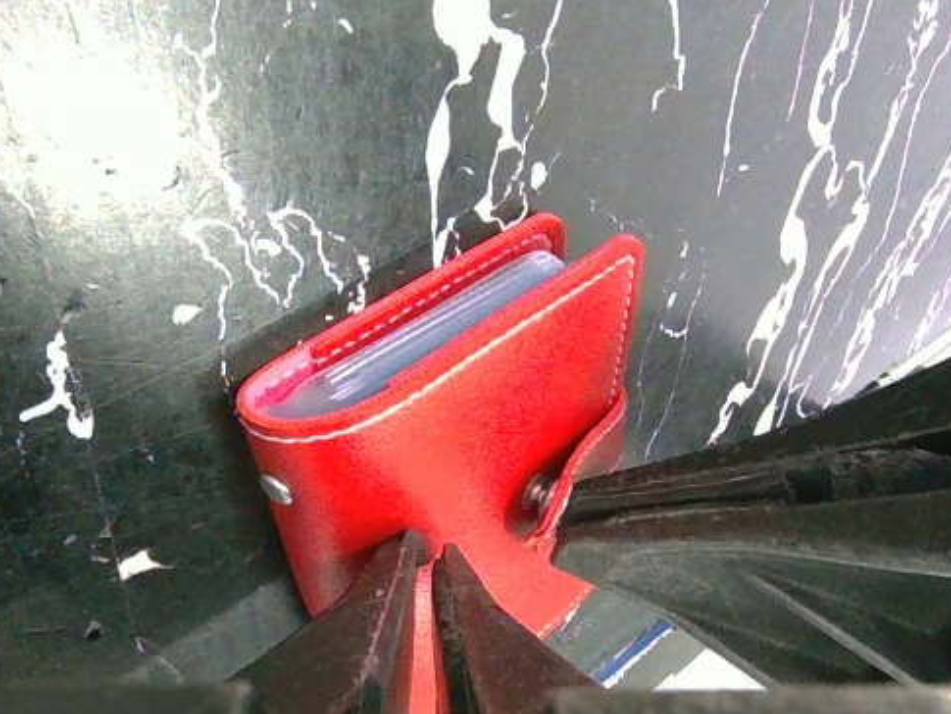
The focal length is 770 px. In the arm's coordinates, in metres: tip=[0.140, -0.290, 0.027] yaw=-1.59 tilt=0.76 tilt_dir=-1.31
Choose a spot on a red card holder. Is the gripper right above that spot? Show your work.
Red card holder: at (514, 407)
Going straight down, the gripper lands at: (370, 514)
Gap right in the image ≈ 0.017 m
Gap up in the image ≈ 0.029 m
Image right, in the arm's axes = (cos(yaw), sin(yaw)) = (cos(-1.59), sin(-1.59)) = (-0.019, -1.000)
Image up, in the arm's axes = (-sin(yaw), cos(yaw)) = (1.000, -0.019)
Move = gap right × image right + gap up × image up = 0.017 × (-0.019, -1.000) + 0.029 × (1.000, -0.019) = (0.029, -0.018) m
New position = tip + move = (0.140, -0.290) + (0.029, -0.018) = (0.169, -0.308) m
Length of the move = √(0.029² + (-0.018)²) = 0.034 m
Lined up (within 0.02 m)? 0.034 ≥ 0.02, so no
